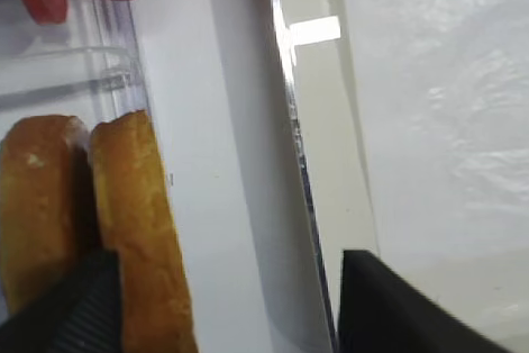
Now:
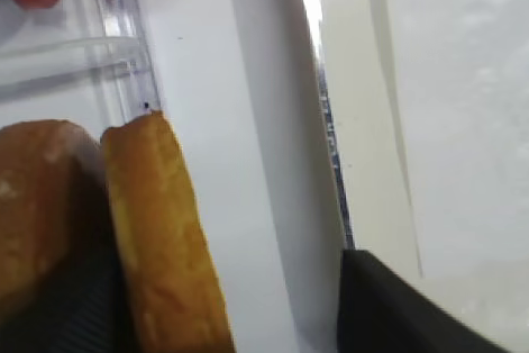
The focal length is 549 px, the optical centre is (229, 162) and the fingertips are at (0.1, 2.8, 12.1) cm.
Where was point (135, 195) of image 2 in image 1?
[114, 171]
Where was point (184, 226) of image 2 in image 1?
[152, 195]
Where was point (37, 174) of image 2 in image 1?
[59, 149]
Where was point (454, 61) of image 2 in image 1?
[408, 81]
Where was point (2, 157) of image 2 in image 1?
[28, 137]
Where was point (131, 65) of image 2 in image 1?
[126, 78]
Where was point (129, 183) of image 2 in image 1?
[110, 162]
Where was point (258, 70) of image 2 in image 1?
[236, 85]
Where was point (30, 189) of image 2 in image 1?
[54, 160]
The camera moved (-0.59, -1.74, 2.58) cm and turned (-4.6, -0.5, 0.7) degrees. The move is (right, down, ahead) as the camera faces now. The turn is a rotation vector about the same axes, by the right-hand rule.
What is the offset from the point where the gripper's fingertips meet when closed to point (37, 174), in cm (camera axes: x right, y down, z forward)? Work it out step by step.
In image 1: (59, 149)
Lens distortion: small
With the camera's turn undone = (59, 149) rotated by (4.6, 0.5, -0.7) degrees = (63, 107)
Shift in y = 107 − 174 = -67 px
Pixels from centre = 107 − 162 = -55 px
Depth = (focal length × move down − pixels from centre × move ahead) / shift = (549 × (-1.74) − (-55) × 2.58) / (-67) = (-955.26 − (-141.9)) / (-67) = -813.36 / (-67) = 12.1 cm
Right of the camera = (x − centre x) × depth / focal length = (37 − 229) × 12.1 / 549 = -4.2 cm
Down from the camera = (y − centre y) × depth / focal length = (174 − 162) × 12.1 / 549 = 0.3 cm
Offset = (right, down, depth) − fingertips = (-4.2, 0.3, 12.1) − (0.1, 2.8, 12.1) = (-4.3, -2.5, 0.0) cm
Is that point where the fingertips would close? no
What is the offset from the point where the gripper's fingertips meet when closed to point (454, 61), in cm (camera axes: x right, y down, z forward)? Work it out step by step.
In image 1: (408, 81)
Lens distortion: small
With the camera's turn undone = (408, 81) rotated by (4.6, 0.5, -0.7) degrees = (415, 33)
Shift in x = 415 − 454 = -39 px
Pixels from centre = 415 − 229 = 186 px
Depth = (focal length × move right − pixels from centre × move ahead) / shift = (549 × (-0.59) − 186 × 2.58) / (-39) = (-323.91 − 479.88) / (-39) = -803.79 / (-39) = 20.6 cm
Right of the camera = (x − centre x) × depth / focal length = (454 − 229) × 20.6 / 549 = 8.4 cm
Down from the camera = (y − centre y) × depth / focal length = (61 − 162) × 20.6 / 549 = -3.8 cm
Offset = (right, down, depth) − fingertips = (8.4, -3.8, 20.6) − (0.1, 2.8, 12.1) = (8.3, -6.6, 8.5) cm
Is that point where the fingertips would close? no
